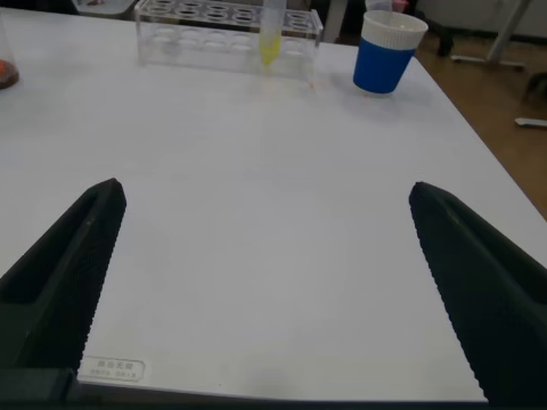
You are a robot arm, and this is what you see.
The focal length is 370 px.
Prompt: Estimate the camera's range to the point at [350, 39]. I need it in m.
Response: About 2.933 m from the camera.

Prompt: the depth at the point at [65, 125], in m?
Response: Its depth is about 0.368 m.

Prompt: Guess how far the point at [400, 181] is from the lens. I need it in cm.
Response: Somewhere near 38.1 cm.

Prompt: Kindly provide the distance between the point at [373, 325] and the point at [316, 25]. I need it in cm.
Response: 40.3 cm or so.

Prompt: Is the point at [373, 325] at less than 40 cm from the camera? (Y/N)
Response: Y.

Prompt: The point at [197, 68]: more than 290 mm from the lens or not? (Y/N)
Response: Y.

